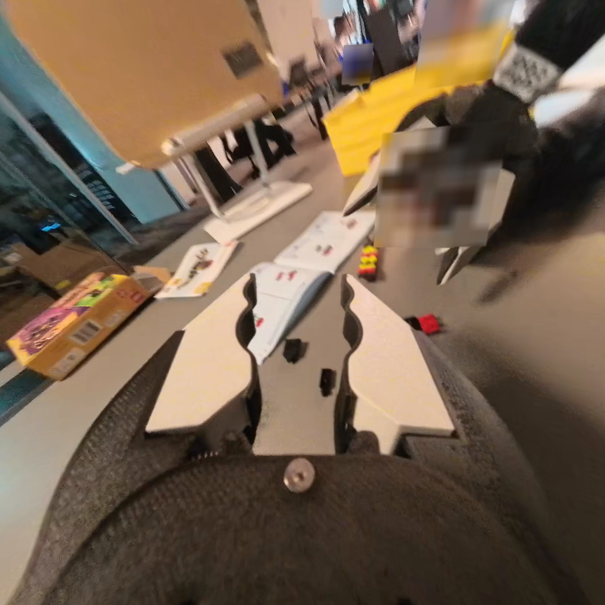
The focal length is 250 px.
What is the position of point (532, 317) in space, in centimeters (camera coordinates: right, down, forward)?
(16.6, 1.1, 18.3)

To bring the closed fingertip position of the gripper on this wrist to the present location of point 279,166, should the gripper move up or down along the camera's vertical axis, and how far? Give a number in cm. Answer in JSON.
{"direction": "up", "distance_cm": 39.1}

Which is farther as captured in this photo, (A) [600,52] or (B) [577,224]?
(A) [600,52]

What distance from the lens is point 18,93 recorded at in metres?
3.090

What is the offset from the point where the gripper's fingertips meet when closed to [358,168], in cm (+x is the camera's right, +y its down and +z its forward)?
(10.6, -24.3, 33.5)

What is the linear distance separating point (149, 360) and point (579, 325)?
0.814 feet

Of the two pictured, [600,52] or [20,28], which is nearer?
[20,28]

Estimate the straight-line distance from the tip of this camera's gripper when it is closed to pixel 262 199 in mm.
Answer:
479

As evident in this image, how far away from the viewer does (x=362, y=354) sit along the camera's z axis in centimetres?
8.3

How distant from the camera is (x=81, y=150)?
356.0 centimetres

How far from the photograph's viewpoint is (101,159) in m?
3.618

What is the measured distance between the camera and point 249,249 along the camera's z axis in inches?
16.85

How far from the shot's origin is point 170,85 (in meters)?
0.401

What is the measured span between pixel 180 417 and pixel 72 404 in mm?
339

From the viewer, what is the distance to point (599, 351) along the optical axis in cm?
15.4

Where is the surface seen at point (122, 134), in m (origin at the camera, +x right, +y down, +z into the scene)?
(-0.268, -0.249, 0.377)

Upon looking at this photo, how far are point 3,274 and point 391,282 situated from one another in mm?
2886

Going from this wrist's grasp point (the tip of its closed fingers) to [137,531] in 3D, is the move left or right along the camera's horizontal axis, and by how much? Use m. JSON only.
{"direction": "left", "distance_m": 0.028}

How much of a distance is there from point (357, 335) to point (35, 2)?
0.571m

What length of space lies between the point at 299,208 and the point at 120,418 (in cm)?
46.8

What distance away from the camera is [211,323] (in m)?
0.096

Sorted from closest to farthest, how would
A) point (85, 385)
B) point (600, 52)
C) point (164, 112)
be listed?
point (85, 385) → point (164, 112) → point (600, 52)

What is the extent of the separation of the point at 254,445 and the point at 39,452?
244 millimetres

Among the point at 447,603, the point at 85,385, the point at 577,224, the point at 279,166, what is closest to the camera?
the point at 447,603

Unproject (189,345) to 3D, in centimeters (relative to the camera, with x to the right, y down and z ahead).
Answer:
(-3.8, 1.4, 8.6)

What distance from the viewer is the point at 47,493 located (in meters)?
0.216

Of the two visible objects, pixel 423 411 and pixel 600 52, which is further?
pixel 600 52
